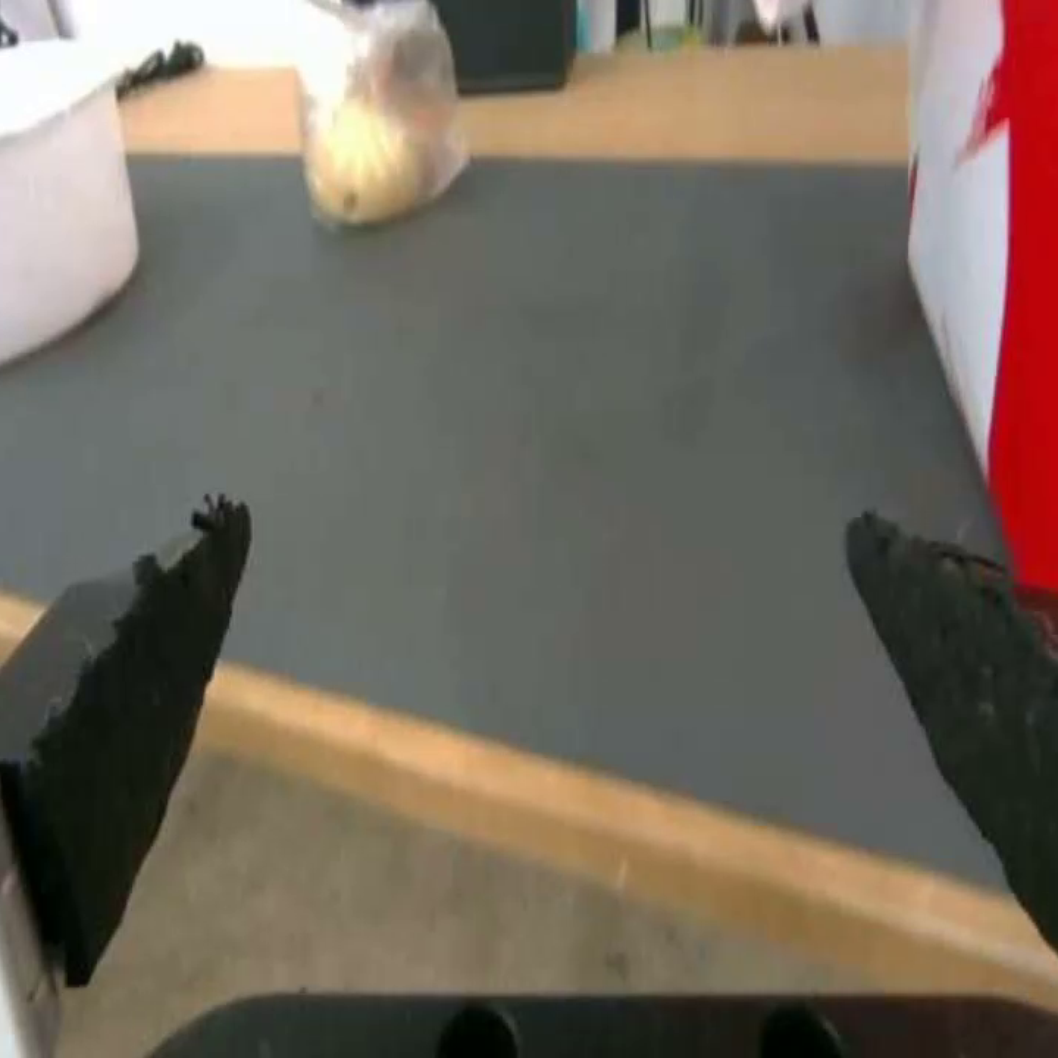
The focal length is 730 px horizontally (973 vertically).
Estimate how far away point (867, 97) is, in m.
0.573
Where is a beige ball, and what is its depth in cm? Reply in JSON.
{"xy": [360, 156], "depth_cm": 46.6}
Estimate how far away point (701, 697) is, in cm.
24.0
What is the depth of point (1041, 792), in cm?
8.3
